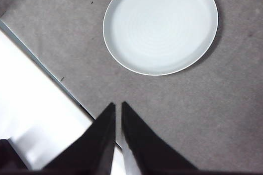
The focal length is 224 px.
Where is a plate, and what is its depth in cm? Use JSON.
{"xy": [123, 2], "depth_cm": 40.9}
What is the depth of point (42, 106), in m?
0.399
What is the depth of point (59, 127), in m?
0.378
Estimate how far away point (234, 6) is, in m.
0.355
